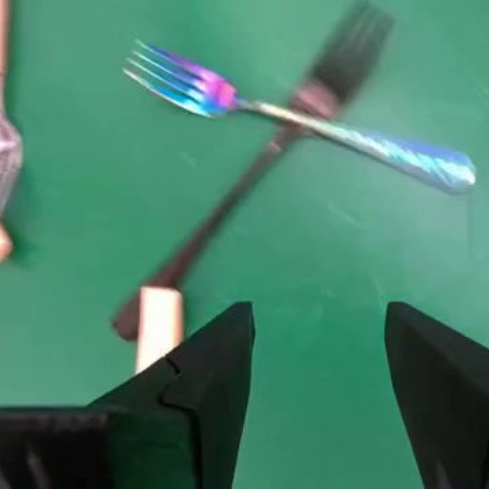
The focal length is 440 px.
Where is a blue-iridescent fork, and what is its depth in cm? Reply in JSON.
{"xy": [171, 76], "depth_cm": 24.8}
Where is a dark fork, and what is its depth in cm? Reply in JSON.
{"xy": [344, 63], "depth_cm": 23.1}
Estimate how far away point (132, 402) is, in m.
0.060
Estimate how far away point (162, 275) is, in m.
0.236
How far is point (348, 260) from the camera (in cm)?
22.0
